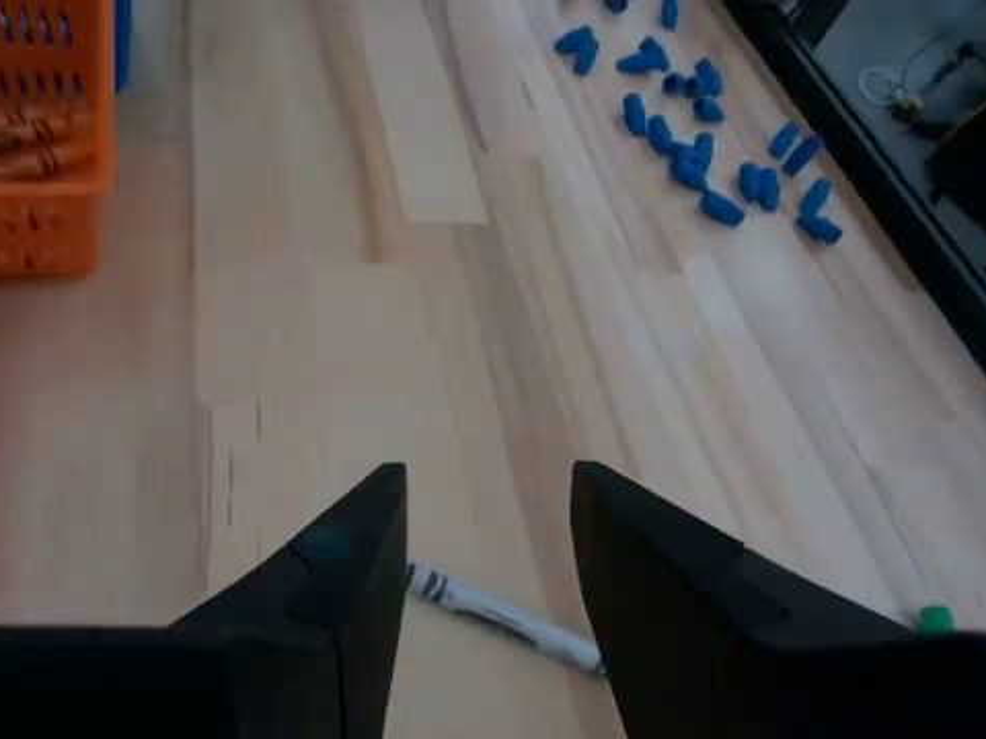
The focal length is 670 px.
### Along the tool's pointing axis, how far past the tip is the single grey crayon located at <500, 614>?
roughly 80 millimeters

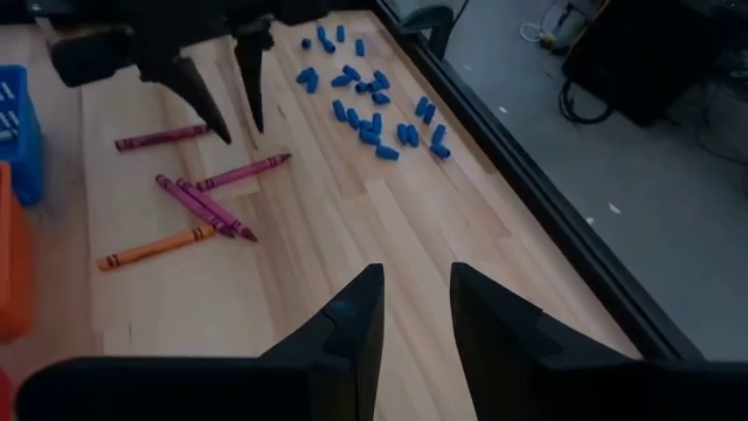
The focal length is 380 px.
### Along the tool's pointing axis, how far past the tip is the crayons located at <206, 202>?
roughly 210 millimeters

